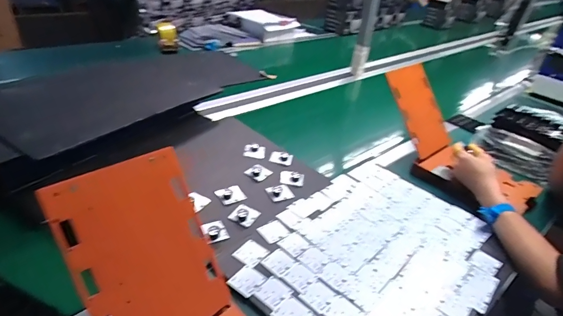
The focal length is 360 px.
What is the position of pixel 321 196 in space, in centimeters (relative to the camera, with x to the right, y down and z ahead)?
(8.6, 8.3, 76.8)

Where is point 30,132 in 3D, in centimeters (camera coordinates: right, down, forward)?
(-50.1, -5.1, 71.8)

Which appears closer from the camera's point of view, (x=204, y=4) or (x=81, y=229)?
(x=81, y=229)

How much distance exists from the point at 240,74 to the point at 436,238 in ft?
2.890

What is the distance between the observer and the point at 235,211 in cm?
69.5

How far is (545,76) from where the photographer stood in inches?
50.98

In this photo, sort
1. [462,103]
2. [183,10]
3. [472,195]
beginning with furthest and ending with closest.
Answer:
[183,10]
[462,103]
[472,195]

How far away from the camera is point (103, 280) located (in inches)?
16.30

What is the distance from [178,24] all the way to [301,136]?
1.271 meters

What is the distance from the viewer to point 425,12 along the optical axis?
2.125 m

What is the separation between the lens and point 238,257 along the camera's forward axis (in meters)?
0.615

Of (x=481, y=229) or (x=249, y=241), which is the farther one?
(x=481, y=229)

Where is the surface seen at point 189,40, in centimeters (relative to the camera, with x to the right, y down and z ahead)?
(-39.2, -49.8, 152.3)

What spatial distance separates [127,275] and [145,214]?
0.074m

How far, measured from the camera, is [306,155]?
5.883 feet

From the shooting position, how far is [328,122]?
165.5 centimetres

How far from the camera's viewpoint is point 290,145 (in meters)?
1.783

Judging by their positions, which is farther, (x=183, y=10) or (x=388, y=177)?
(x=183, y=10)

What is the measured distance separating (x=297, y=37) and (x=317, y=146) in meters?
0.550

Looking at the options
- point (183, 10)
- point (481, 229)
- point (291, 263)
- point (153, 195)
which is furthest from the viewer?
point (183, 10)

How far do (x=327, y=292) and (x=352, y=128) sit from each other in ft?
3.707

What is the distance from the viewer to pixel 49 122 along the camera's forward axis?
0.780 m

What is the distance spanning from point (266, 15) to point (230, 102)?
56.0 cm
